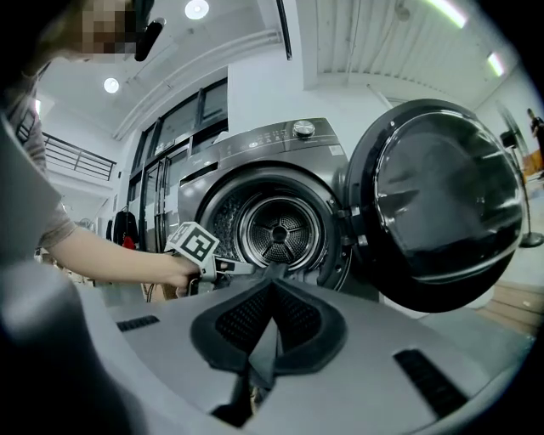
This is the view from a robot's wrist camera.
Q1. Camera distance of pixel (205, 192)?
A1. 14.8 in

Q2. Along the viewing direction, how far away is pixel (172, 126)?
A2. 95.6 in

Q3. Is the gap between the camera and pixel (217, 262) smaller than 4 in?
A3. No

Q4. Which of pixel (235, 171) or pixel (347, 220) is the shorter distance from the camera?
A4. Pixel (347, 220)

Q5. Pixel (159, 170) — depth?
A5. 85.4 in

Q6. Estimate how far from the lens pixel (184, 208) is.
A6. 15.4 in

